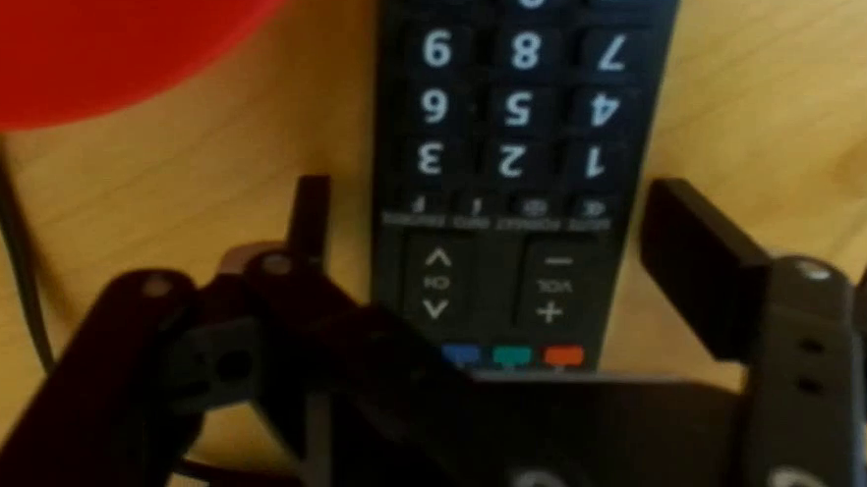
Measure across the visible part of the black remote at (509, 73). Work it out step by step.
True size ≈ 5.1 cm
Opposite edges: (377, 70), (660, 77)
Size in pixels = √((660 − 377)² + (77 − 70)²) = 283 px
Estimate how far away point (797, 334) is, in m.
0.095
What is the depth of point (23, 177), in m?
0.175
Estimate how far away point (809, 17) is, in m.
0.149
